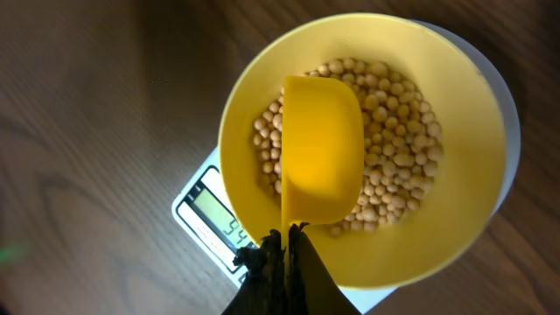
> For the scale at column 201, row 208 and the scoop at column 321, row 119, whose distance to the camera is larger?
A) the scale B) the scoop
A) the scale
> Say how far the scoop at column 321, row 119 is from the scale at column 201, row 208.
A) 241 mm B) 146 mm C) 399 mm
B) 146 mm
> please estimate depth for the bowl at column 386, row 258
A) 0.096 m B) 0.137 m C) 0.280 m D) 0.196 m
B) 0.137 m
